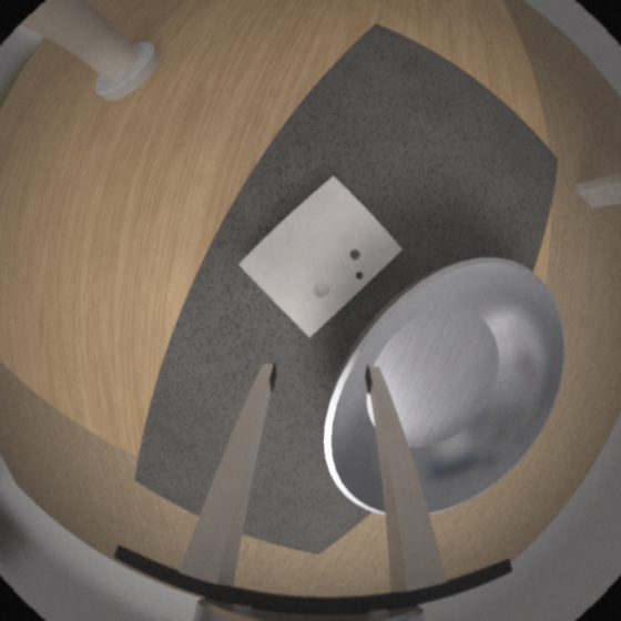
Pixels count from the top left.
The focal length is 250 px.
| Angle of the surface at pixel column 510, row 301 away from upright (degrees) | 36 |
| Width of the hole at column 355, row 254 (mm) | 8 |
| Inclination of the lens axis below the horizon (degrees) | 81 |
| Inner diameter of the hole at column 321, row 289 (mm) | 11 |
